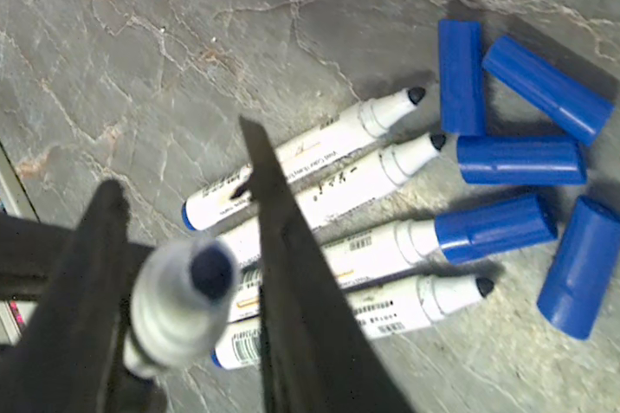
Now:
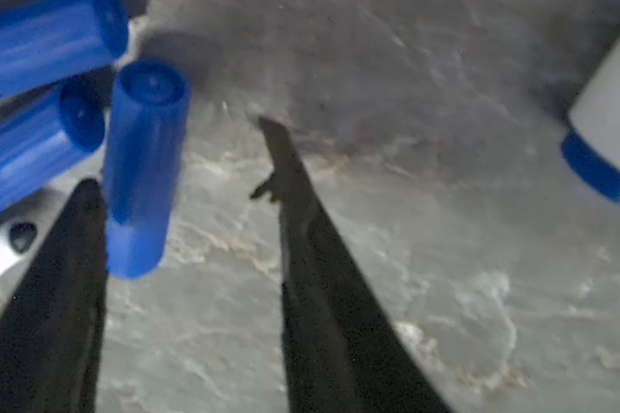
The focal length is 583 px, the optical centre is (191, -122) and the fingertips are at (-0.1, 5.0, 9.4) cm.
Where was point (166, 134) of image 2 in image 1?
[606, 255]
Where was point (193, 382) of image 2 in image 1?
out of view
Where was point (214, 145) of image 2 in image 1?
out of view
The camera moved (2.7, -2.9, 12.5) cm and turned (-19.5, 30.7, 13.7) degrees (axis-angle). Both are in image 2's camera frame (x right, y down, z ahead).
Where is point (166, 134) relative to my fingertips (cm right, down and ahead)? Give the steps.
In image 1: (606, 255)
Lens distortion: small, but non-square pixels can throw off triangulation
Depth: about 9.6 cm
Right of the camera: about -0.4 cm
Down from the camera: about 4.0 cm
From the fingertips = (right, down, depth) - fingertips = (-0.4, 4.0, 9.6) - (-0.1, 5.0, 9.4) = (-0.3, -1.0, 0.2) cm
Between the fingers? maybe
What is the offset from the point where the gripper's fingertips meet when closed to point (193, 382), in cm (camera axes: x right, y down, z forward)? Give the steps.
In image 1: out of view, so can't triangulate
Depth: about 12.6 cm
Right of the camera: about 0.0 cm
Down from the camera: about 10.2 cm
From the fingertips = (right, down, depth) - fingertips = (0.0, 10.2, 12.6) - (-0.1, 5.0, 9.4) = (0.1, 5.2, 3.2) cm
Between the fingers? no
